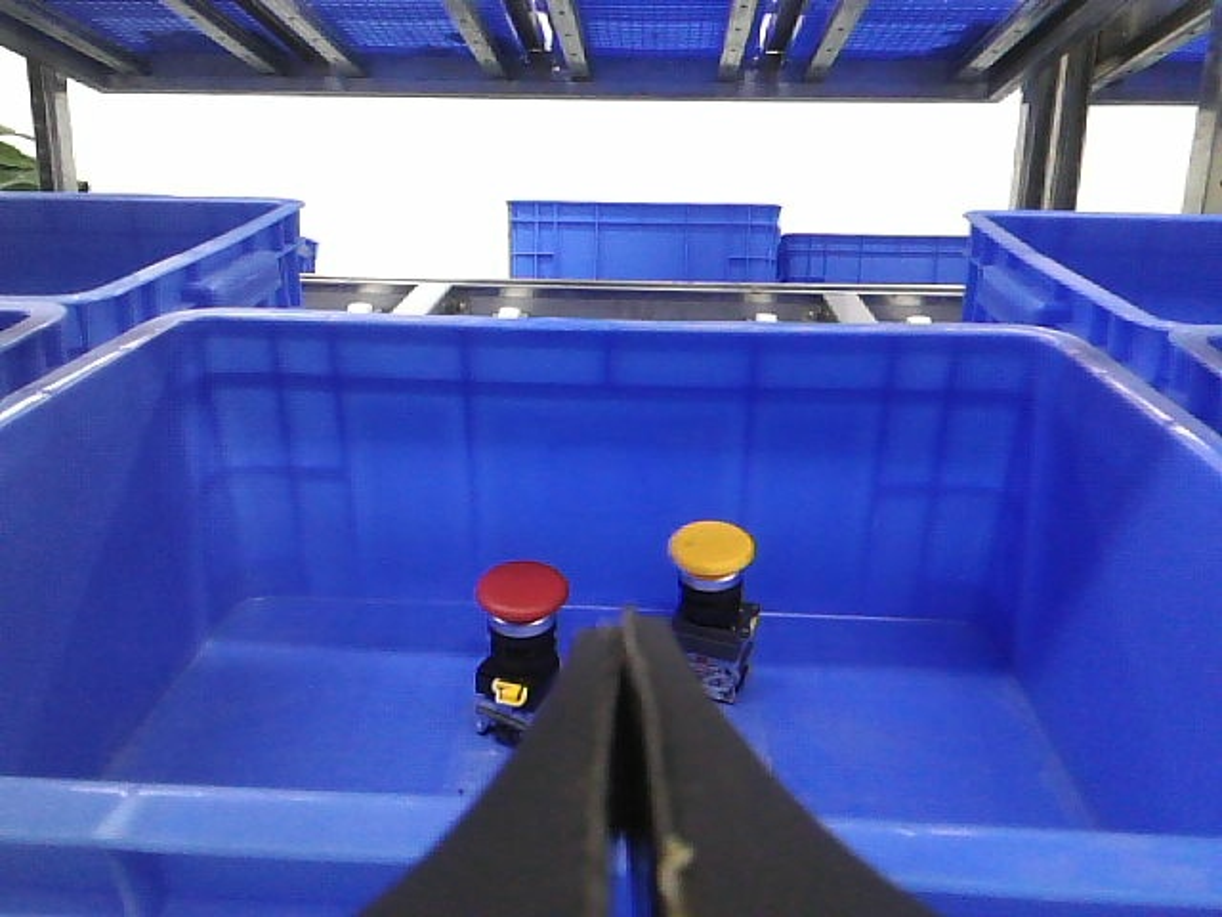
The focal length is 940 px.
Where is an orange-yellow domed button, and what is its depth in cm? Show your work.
Location: (711, 551)
Edges: (669, 550), (755, 550)
Apparent size = 755 - 669 = 86 px
Physical size ≈ 3.8 cm
Depth = focal length · physical size / apparent size = 940 · 3.8 / 86 = 41.5 cm
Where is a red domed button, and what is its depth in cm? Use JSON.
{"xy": [520, 591], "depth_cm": 39.4}
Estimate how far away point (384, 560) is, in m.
0.503
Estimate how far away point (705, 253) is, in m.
1.513
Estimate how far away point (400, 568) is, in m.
0.504
